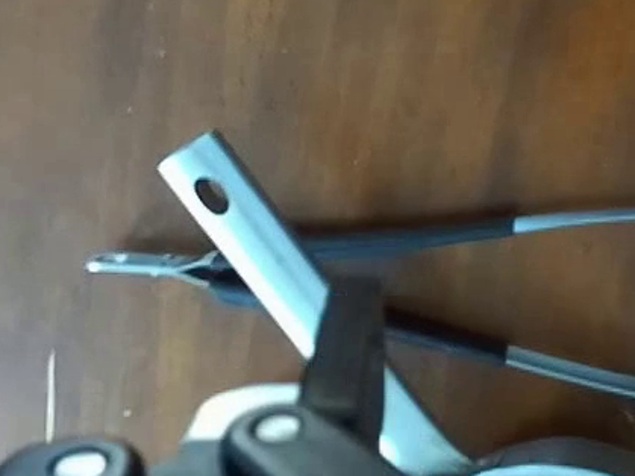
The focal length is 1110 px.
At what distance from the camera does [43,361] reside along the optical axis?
0.503m

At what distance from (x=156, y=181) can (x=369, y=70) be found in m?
0.100

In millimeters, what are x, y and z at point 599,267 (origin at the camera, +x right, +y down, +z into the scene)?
(114, 12, 439)

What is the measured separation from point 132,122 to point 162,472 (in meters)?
0.356

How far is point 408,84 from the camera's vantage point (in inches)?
17.19

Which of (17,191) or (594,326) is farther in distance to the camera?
(17,191)

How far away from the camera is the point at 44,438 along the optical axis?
512mm

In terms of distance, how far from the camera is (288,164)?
1.496 feet

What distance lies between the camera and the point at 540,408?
18.11 inches

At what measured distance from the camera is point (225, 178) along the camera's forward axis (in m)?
0.374

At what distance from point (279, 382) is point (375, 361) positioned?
0.342 m

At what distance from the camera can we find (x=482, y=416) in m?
0.466

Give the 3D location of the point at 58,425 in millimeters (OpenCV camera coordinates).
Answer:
(-110, 81, 509)

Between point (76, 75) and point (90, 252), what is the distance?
74mm

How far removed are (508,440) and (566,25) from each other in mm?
175

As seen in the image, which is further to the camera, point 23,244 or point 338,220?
point 23,244

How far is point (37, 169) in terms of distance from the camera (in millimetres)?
480

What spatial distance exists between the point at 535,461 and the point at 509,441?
50 mm

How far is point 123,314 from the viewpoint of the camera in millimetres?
489

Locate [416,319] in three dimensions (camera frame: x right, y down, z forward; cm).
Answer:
(4.1, 3.3, 45.7)
